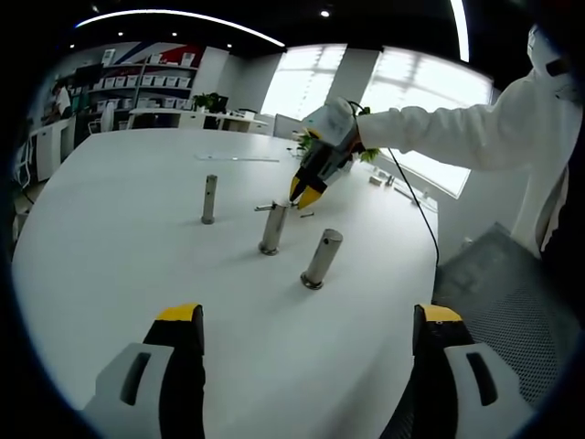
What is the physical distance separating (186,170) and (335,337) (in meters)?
0.41

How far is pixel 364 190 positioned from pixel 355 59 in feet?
9.77

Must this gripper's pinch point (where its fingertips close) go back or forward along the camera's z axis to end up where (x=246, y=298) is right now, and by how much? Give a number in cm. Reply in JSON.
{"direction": "forward", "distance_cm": 4.6}

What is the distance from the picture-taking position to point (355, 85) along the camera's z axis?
7.688 ft

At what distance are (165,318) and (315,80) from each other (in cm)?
385.8

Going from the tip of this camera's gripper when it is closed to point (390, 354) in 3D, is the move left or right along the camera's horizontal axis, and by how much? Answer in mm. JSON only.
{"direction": "right", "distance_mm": 81}

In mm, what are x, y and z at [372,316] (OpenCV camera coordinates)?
(74, 103, 188)

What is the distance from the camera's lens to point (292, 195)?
36.3 centimetres

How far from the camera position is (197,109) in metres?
2.43

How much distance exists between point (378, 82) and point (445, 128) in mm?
2840

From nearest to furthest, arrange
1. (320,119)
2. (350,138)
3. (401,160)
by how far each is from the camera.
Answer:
(320,119)
(350,138)
(401,160)

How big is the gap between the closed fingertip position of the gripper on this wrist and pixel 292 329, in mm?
50

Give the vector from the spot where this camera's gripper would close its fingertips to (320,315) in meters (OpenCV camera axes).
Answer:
(0.011, 0.030, 0.056)

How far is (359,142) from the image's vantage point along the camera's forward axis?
1.018 feet

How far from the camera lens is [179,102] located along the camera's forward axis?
3.25 m

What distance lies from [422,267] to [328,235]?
26.9cm

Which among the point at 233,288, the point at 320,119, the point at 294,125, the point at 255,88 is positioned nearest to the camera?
the point at 233,288

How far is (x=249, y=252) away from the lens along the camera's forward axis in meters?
0.22

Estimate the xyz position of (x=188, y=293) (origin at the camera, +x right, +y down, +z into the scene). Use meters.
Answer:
(-0.103, 0.061, 0.140)

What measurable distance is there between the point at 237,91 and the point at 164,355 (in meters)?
5.91

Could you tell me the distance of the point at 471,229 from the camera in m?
1.72

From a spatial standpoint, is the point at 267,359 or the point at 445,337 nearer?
the point at 445,337

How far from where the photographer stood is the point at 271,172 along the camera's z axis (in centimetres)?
51.2

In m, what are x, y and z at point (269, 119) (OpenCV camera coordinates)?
(-0.774, -2.220, 3.655)

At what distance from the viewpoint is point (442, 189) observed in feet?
6.32

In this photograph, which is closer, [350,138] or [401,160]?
[350,138]

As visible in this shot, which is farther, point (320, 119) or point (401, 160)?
point (401, 160)
